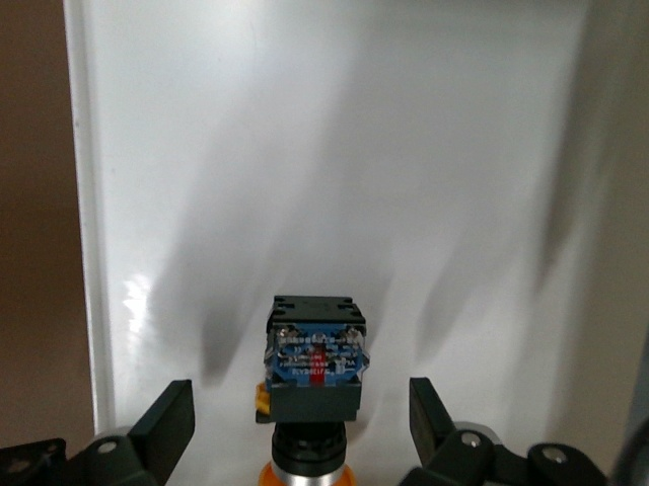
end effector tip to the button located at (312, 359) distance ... 0.5 in
